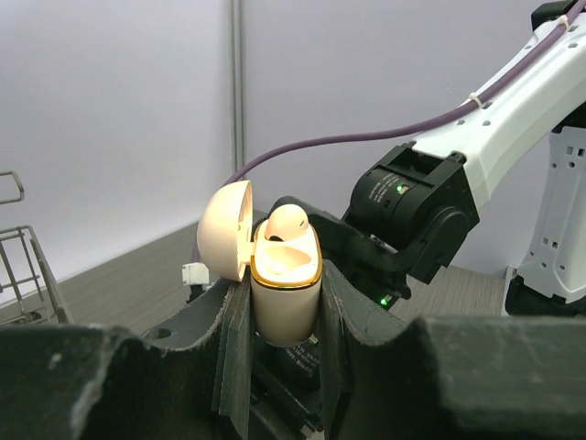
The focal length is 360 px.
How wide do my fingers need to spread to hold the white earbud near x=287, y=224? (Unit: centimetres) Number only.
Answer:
1.4
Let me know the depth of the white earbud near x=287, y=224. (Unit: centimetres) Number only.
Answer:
12.4
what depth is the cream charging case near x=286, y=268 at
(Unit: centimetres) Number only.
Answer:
10.8
